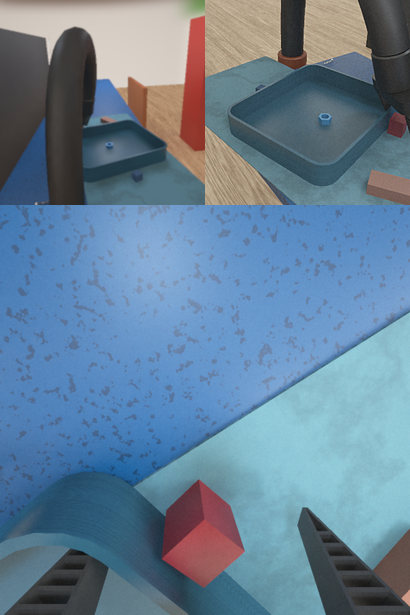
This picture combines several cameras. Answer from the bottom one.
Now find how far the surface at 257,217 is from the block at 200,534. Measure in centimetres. 16.4 cm
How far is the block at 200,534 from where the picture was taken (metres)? 0.115 m
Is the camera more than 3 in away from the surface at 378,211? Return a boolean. True
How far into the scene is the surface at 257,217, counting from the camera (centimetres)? 11.9 cm
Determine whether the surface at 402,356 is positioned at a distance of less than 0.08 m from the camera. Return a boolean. False
